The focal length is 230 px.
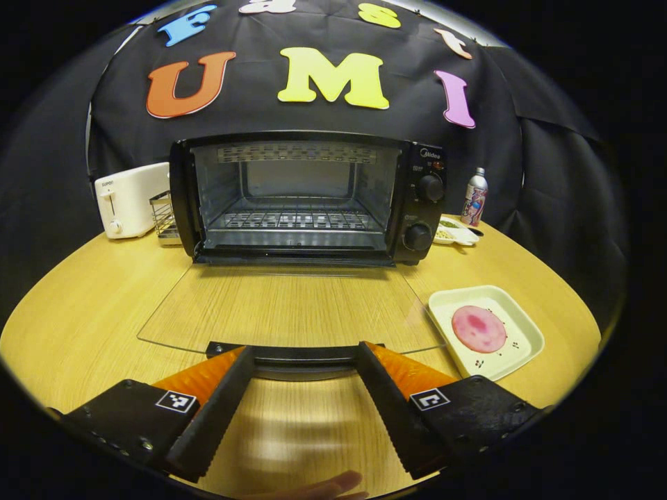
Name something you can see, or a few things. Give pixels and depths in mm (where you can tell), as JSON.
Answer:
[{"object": "white square plate", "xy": [517, 309]}, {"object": "wooden table", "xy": [86, 312]}, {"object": "black electric oven", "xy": [308, 198], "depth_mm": 434}, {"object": "bottle", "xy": [474, 198], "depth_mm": 490}, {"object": "small divided snack dish", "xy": [454, 233], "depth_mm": 417}, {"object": "white toaster", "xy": [131, 200], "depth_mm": 280}]

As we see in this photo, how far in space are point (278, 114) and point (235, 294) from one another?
0.551 metres

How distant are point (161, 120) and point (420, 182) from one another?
712 mm

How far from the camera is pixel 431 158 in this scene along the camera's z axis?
0.219 meters

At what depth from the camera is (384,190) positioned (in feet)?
0.912

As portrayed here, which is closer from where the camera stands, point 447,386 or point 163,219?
point 447,386

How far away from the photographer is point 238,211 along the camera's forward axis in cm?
34.8

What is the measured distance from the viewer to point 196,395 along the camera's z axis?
65 mm

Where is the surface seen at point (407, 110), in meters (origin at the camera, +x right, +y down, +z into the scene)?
(0.246, -0.488, 0.531)

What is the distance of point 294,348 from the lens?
0.489 feet

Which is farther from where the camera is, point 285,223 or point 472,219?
point 472,219

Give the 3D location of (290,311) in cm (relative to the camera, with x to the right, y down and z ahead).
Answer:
(-4.3, 7.2, 21.8)

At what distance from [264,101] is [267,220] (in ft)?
1.464

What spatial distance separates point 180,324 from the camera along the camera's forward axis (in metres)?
0.173

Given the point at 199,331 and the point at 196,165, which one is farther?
the point at 196,165

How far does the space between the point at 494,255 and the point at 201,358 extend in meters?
0.522

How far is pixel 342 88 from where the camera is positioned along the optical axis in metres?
0.483

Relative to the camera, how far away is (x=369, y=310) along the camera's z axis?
0.230m
